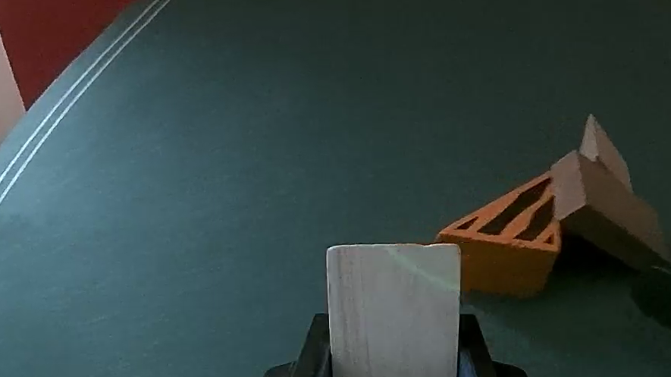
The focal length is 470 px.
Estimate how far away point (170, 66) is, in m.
0.28
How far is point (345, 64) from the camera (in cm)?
27.6
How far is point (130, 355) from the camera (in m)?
0.14
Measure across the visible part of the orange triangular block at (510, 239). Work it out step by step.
Physical size ~ 3.7 cm
Endpoints: (490, 202), (539, 291)
Apparent size = sqrt((539 - 490)**2 + (291 - 202)**2) = 102 px
